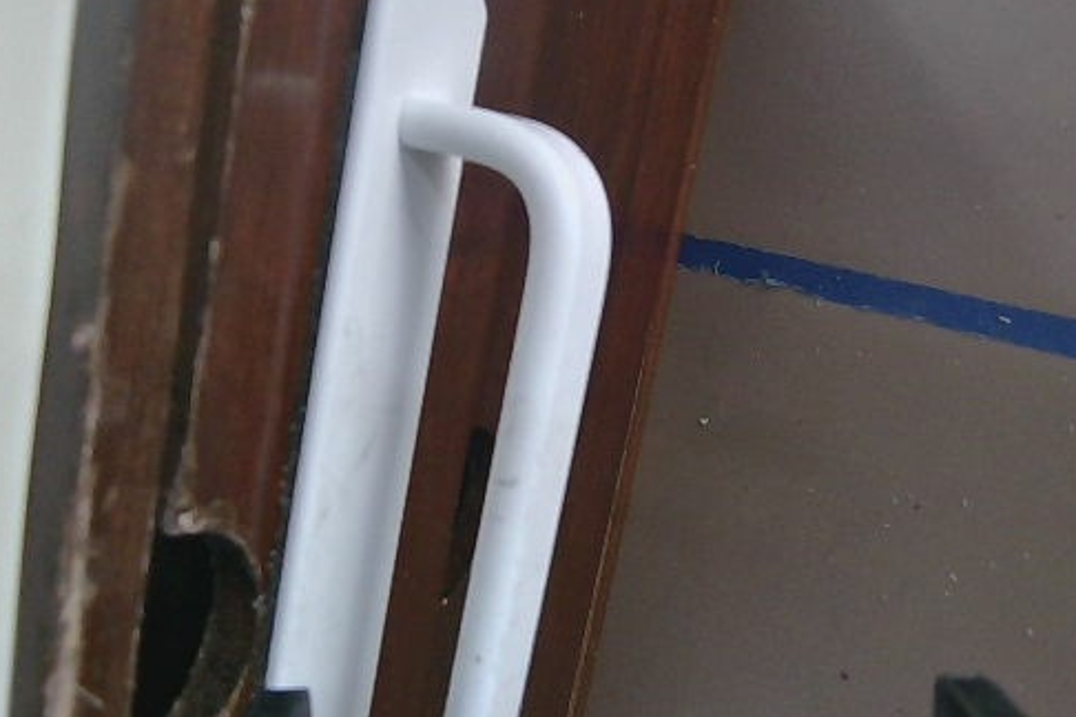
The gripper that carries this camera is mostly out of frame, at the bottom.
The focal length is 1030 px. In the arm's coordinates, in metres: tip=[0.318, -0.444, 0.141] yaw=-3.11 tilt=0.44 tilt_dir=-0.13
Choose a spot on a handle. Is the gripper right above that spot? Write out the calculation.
Handle: pixel (415, 129)
Where the gripper would land: (803, 517)
Offset right in the picture ≈ -0.019 m
Offset up in the picture ≈ 0.088 m
Picture right, in the arm's axes = (cos(yaw), sin(yaw)) = (cos(-3.11), sin(-3.11)) = (-1.000, -0.032)
Picture up, in the arm's axes = (-sin(yaw), cos(yaw)) = (0.032, -1.000)
Move = offset right * picture right + offset up * picture up = -0.019 * (-1.000, -0.032) + 0.088 * (0.032, -1.000) = (0.022, -0.087) m
Target = tip + move = (0.318, -0.444) + (0.022, -0.087) = (0.340, -0.531) m
Length of the move = sqrt(0.022^2 + (-0.087)^2) = 0.090 m
Lined up (within 0.02 m)? 0.090 >= 0.02, so no
